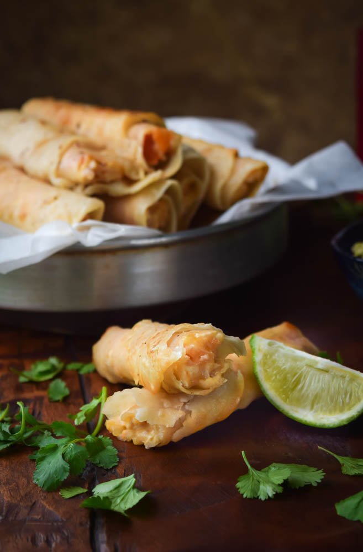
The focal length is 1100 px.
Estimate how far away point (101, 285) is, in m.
0.612
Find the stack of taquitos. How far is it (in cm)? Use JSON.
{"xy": [158, 149], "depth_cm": 67.3}
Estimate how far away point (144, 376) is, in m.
0.515
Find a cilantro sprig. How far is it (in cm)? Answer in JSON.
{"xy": [275, 479], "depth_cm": 47.6}
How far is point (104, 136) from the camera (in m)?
0.705
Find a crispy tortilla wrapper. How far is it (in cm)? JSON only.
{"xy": [192, 410], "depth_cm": 51.2}
